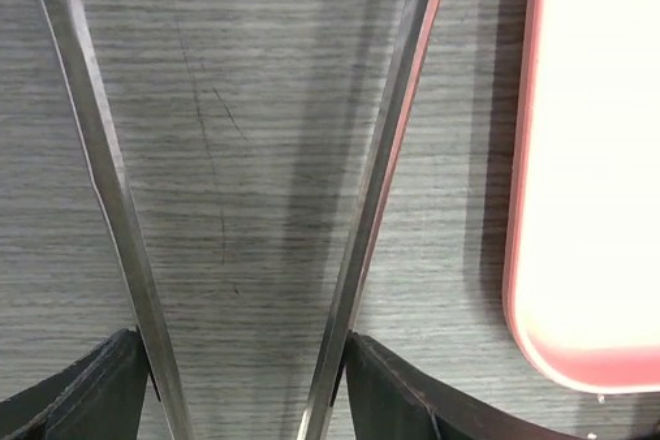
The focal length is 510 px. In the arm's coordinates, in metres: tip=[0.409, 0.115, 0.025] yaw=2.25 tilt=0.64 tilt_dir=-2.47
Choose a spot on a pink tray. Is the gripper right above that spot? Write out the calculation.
Pink tray: pixel (589, 258)
Spot straight below the gripper: (244, 332)
Offset right in the image ≈ 0.103 m
Offset up in the image ≈ 0.024 m
Image right, in the arm's axes = (cos(yaw), sin(yaw)) = (cos(2.25), sin(2.25)) = (-0.628, 0.778)
Image up, in the arm's axes = (-sin(yaw), cos(yaw)) = (-0.778, -0.628)
Move = offset right × image right + offset up × image up = 0.103 × (-0.628, 0.778) + 0.024 × (-0.778, -0.628) = (-0.083, 0.065) m
Goal = tip + move = (0.409, 0.115) + (-0.083, 0.065) = (0.326, 0.180) m
Length of the move = √((-0.083)² + 0.065²) = 0.105 m
Lined up (within 0.02 m)? 0.105 ≥ 0.02, so no
